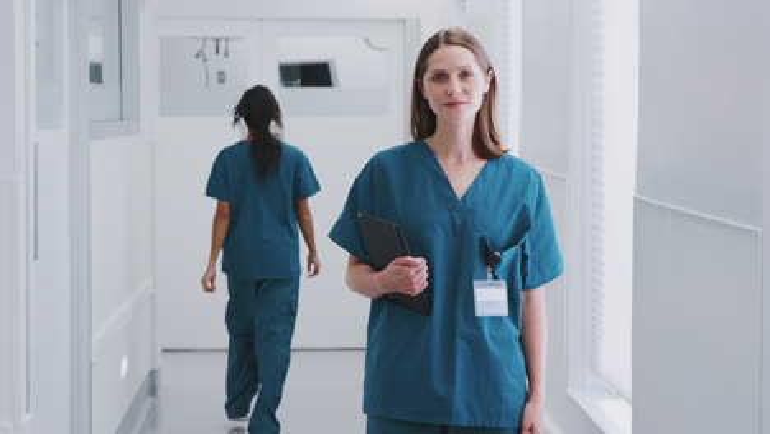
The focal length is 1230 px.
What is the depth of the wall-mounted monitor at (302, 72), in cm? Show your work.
Opposite edges: (279, 76), (333, 74)
True span ≈ 33.7 cm
Span in the image = √((333 − 279)² + (76 − 74)²) = 54 px
Depth = focal length × true span / span in the image = 1230 × 33.7 / 54 = 767.6 cm
